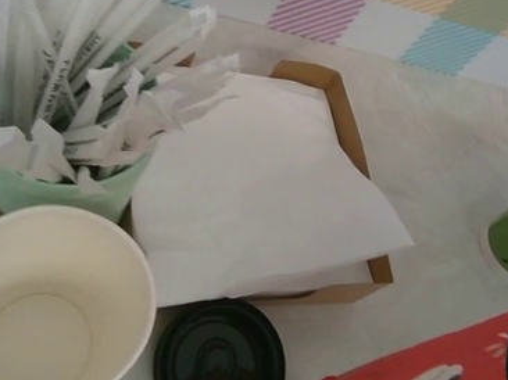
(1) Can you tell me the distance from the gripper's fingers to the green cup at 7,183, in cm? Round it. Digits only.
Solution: 21
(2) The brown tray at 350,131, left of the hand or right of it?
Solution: right
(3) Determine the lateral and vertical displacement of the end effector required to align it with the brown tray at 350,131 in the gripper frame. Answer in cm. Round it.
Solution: right by 11, down by 14
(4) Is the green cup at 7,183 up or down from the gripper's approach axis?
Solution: down
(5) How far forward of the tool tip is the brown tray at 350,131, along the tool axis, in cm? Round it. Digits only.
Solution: 39
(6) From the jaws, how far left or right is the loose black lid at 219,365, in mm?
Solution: left by 12
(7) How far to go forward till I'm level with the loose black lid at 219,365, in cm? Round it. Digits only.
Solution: 20
